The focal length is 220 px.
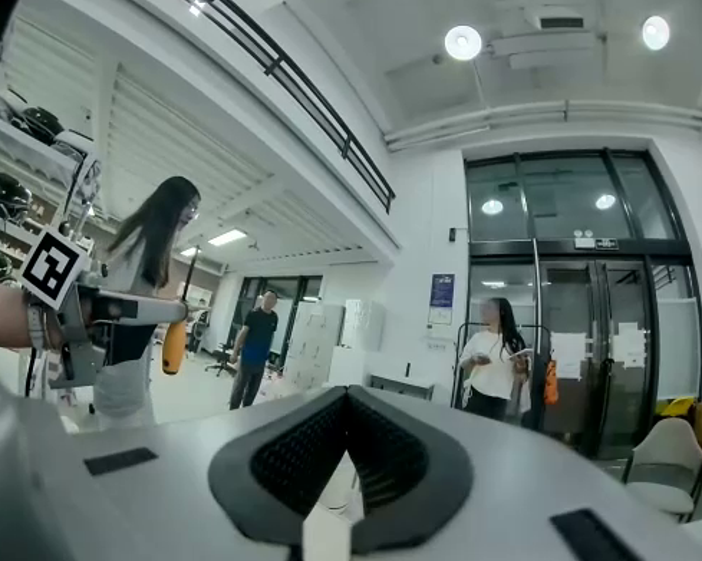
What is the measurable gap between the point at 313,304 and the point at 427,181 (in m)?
2.770

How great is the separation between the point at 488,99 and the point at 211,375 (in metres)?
7.323

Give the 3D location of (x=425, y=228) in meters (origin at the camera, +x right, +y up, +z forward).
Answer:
(1.118, 0.777, 3.115)

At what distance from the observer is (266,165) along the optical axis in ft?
5.461

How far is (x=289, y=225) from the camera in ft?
10.619

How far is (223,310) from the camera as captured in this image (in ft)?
16.525

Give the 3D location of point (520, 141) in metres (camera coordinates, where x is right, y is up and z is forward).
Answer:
(2.738, 2.261, 2.624)

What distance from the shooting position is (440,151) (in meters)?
3.446

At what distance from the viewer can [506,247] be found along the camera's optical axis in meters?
2.555

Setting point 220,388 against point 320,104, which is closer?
point 320,104

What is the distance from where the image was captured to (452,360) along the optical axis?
91.21 inches

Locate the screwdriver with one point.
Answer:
[174,345]

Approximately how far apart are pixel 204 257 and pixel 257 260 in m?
1.354

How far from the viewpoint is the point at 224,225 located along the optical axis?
346.4 centimetres

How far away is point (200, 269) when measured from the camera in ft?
15.586

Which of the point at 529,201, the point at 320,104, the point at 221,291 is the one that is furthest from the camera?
the point at 221,291

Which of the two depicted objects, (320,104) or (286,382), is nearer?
(320,104)

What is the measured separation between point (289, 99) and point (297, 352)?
307.6 cm
